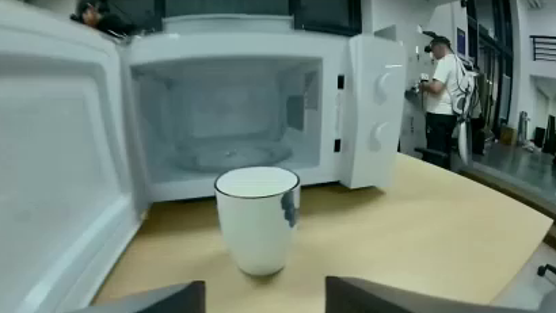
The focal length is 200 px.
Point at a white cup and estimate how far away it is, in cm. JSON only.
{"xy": [256, 218], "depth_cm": 18.4}
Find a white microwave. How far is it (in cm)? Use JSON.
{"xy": [243, 118], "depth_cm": 55.6}
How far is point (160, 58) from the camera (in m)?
0.25
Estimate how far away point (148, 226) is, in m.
0.29
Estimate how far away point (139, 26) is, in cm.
188.9
